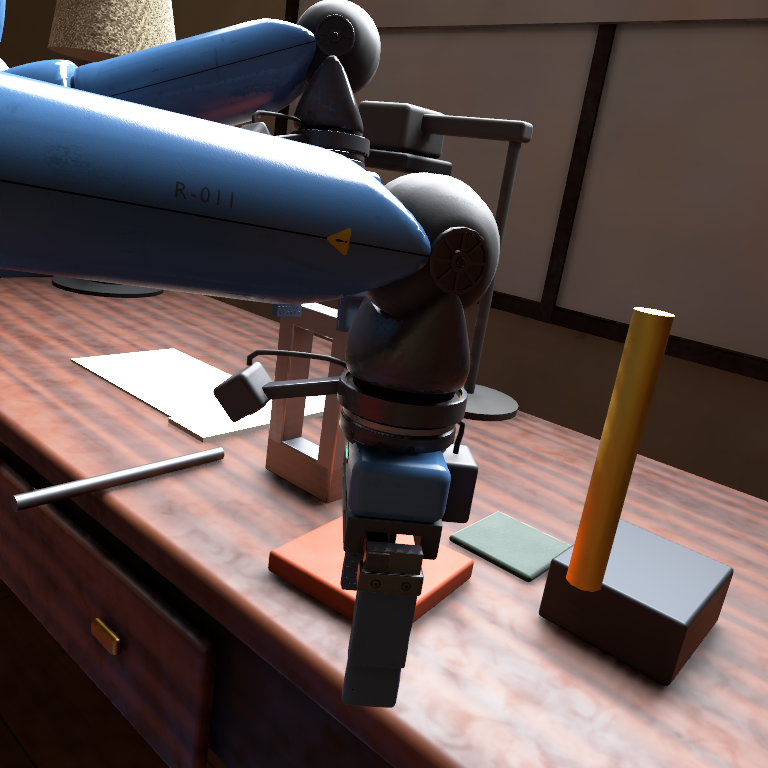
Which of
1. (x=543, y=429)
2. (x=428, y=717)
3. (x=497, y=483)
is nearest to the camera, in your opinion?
(x=428, y=717)

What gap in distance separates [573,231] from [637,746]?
1523mm

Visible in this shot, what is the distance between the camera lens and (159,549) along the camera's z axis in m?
0.654

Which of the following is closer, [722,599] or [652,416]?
[722,599]

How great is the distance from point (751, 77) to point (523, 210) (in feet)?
1.999

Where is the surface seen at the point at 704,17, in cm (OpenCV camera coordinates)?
(71.2, -81.4, 152.7)

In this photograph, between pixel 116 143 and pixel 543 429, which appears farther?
pixel 543 429

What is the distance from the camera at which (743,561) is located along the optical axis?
785 millimetres

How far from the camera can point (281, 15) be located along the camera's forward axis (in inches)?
101.14

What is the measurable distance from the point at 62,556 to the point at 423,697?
0.473 meters

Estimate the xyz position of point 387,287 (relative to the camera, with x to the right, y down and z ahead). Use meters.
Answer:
(0.002, -0.046, 0.328)

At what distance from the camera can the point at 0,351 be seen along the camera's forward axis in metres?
1.115

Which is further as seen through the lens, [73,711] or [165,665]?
[73,711]

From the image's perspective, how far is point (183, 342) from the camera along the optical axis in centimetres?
132.4

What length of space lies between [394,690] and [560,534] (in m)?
0.466

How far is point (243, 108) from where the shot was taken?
57.3cm

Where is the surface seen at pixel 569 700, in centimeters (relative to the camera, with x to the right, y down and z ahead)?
(14.1, 24.1, 52.3)

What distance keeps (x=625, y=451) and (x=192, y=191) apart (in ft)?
1.066

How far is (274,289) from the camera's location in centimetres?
30.1

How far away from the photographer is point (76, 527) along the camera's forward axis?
2.503ft

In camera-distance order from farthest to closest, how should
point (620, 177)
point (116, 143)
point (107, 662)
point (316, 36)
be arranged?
1. point (620, 177)
2. point (107, 662)
3. point (316, 36)
4. point (116, 143)

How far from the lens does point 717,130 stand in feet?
5.142

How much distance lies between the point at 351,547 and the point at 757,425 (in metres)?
1.637
